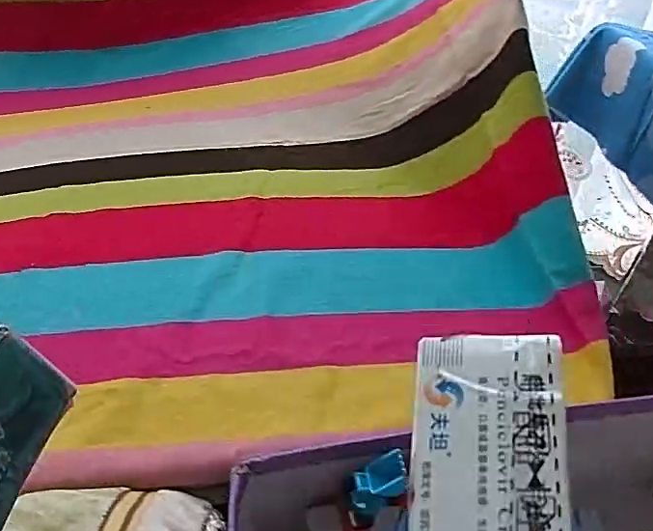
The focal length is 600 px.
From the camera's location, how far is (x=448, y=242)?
42.6 centimetres

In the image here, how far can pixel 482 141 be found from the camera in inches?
17.73

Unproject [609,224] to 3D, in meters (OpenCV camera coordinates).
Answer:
(0.528, -0.091, 1.037)

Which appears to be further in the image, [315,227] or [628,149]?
[628,149]

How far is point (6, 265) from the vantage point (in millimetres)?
402

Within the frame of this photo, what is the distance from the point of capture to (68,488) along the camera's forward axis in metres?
0.274

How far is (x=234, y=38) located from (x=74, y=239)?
1.132ft

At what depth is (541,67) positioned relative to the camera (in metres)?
0.760

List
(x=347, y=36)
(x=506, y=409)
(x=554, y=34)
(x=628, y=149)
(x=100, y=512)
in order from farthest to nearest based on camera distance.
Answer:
(x=554, y=34) > (x=347, y=36) > (x=628, y=149) > (x=100, y=512) > (x=506, y=409)

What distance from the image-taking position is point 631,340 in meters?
1.049

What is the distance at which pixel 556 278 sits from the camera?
1.199ft

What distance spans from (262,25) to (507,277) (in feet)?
1.479

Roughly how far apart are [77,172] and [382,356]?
334 millimetres

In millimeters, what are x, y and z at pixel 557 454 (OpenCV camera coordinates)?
(45, 37, 106)

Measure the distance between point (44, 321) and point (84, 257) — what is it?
0.206 ft

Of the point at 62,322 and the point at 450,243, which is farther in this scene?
the point at 450,243

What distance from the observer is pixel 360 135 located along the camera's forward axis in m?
0.531

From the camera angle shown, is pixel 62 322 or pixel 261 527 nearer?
pixel 261 527

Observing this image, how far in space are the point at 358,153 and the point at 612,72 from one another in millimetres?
317

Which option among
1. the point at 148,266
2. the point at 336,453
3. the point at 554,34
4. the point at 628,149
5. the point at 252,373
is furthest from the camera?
the point at 554,34

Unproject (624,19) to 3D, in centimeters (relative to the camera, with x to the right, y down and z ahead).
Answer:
(38.6, -36.4, 71.0)

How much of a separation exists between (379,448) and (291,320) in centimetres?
10.6

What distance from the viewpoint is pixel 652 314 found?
1.055 m
